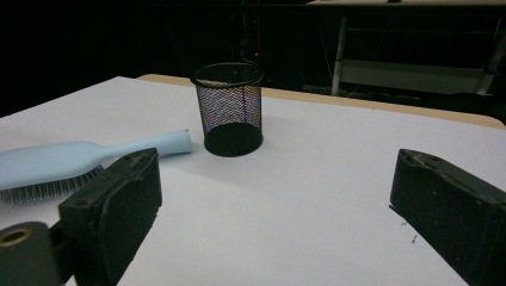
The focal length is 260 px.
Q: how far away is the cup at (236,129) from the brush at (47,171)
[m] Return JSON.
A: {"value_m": 0.21}
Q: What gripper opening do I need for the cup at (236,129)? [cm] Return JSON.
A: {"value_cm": 7}
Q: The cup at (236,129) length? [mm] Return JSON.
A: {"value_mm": 127}
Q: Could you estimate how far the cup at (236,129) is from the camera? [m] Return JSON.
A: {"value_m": 0.32}
